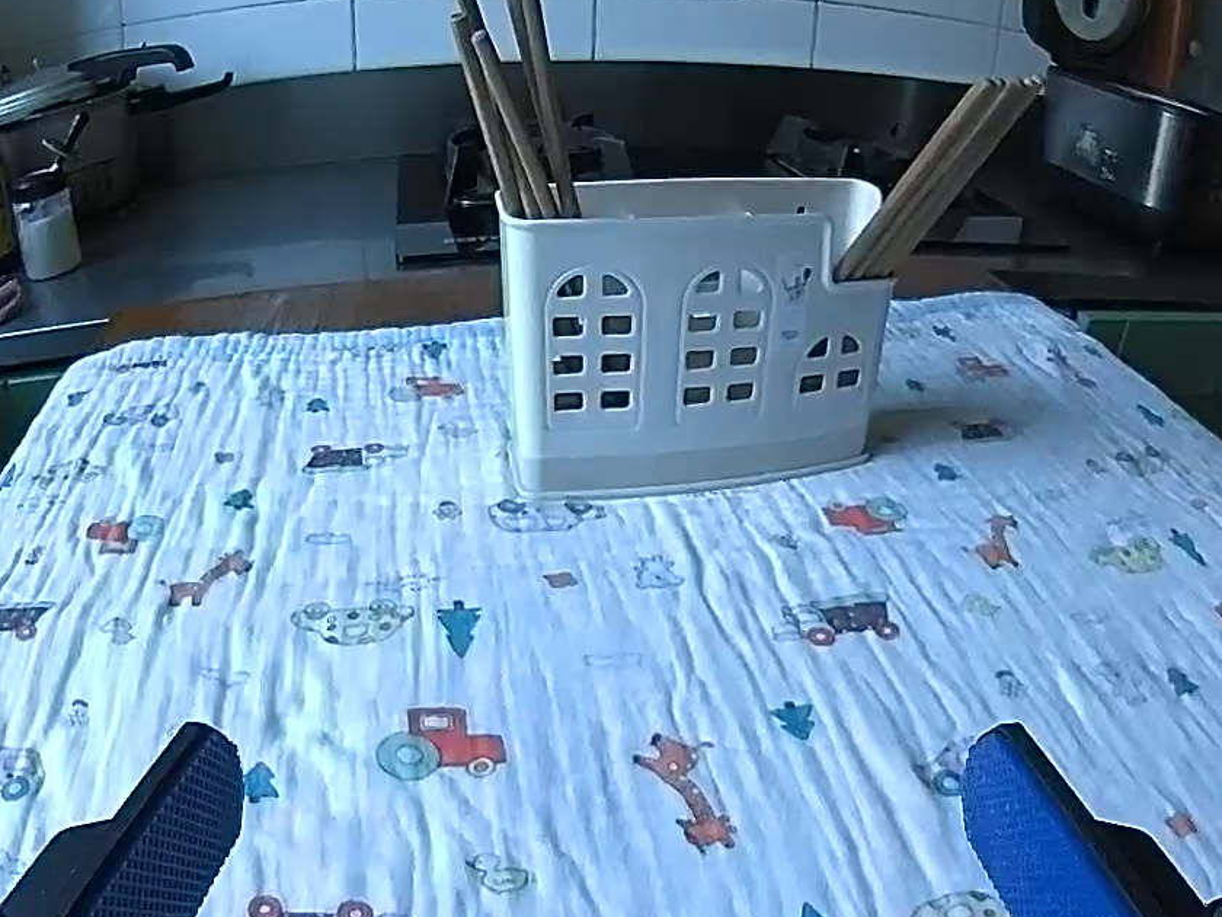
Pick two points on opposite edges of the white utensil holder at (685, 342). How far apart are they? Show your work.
Actual size ≈ 15.7 cm
Edge pixels: (690, 180), (708, 486)
Apparent size = √((708 − 690)² + (486 − 180)²) = 307 px
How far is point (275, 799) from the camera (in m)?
0.286
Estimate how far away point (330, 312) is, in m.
0.657
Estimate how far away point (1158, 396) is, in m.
0.578
